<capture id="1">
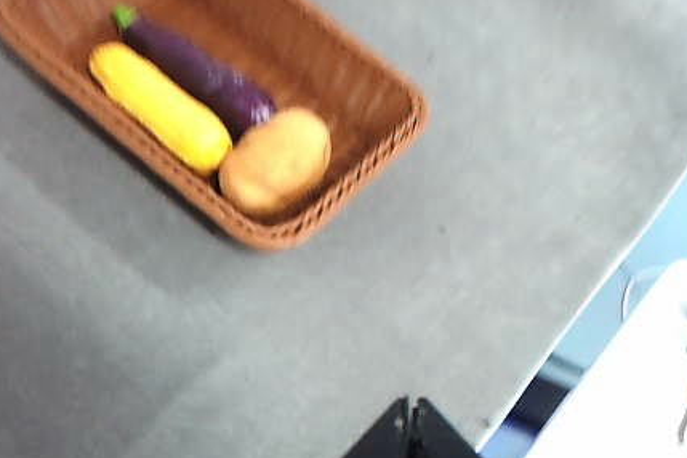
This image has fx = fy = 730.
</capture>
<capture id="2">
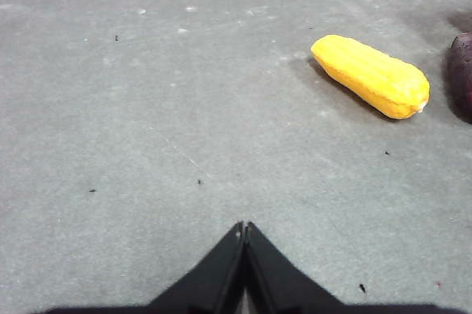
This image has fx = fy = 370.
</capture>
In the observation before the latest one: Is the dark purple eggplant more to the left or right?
left
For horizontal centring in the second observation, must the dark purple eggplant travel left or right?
left
